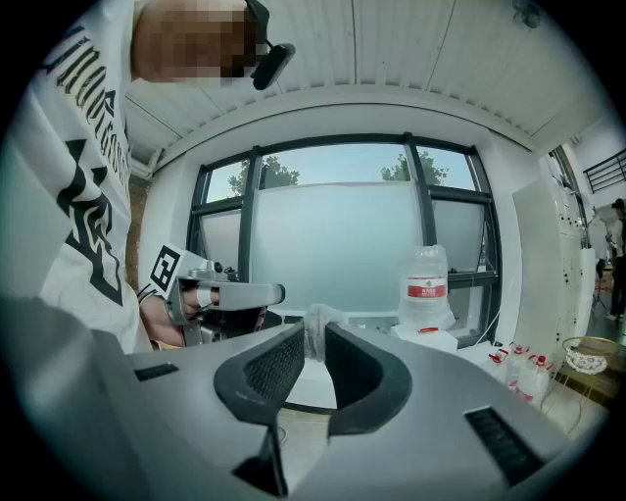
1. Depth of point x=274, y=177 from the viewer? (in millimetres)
It's 1485 mm away.
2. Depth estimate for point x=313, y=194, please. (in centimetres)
It's roughly 137.1 cm from the lens.
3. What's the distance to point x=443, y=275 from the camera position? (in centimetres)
Roughly 59.0 cm from the viewpoint.
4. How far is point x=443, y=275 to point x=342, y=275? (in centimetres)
The distance is about 78.5 cm.
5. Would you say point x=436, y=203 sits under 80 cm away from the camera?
no
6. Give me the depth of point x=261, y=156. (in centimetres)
The depth is 153.0 cm.
